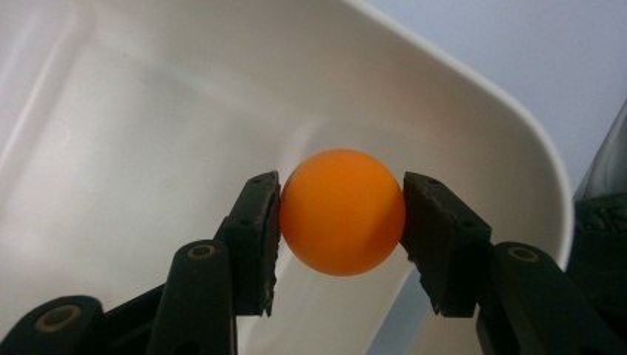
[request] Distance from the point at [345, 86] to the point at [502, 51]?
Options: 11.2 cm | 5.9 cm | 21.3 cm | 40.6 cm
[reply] 11.2 cm
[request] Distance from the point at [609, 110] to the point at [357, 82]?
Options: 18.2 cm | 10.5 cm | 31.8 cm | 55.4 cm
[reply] 18.2 cm
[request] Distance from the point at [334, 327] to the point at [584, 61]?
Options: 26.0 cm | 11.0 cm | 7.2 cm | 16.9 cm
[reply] 26.0 cm
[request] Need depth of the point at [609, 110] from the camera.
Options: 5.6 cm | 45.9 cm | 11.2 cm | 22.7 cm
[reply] 22.7 cm
